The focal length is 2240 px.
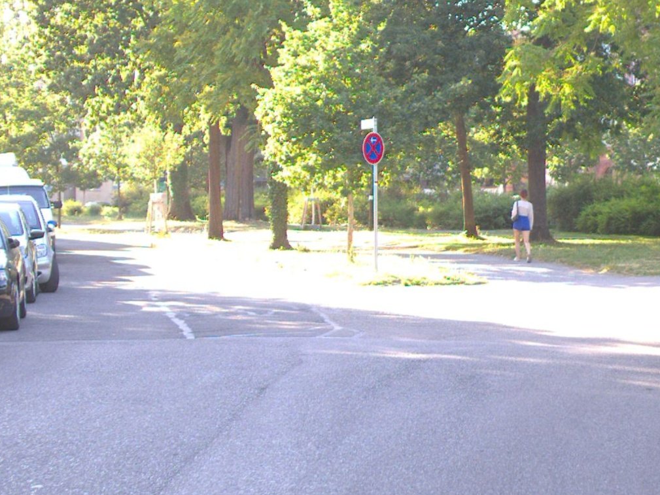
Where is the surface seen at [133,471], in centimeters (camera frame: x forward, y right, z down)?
(1255, -109, 124)

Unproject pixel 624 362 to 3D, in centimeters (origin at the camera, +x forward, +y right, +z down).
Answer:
(2115, 279, 108)

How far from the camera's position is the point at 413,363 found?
2046cm

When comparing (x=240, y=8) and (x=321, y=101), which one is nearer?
(x=321, y=101)

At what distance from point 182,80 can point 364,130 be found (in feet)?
60.8

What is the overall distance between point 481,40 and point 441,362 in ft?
124

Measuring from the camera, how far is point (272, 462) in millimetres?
13041

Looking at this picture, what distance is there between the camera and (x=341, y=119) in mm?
48182

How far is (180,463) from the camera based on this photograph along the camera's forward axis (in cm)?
1292

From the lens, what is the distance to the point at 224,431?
47.7 ft

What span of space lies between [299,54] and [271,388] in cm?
4251

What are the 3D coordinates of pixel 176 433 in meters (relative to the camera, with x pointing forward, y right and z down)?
(14.64, -1.00, 1.20)

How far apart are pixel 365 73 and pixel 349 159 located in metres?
2.41

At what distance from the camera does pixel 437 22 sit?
194ft

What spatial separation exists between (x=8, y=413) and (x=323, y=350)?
20.4 ft

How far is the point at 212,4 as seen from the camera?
61.3 m

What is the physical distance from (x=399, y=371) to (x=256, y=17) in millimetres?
40960

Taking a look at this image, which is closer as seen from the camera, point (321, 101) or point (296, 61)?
point (321, 101)

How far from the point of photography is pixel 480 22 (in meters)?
58.6

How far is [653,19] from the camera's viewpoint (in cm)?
4795
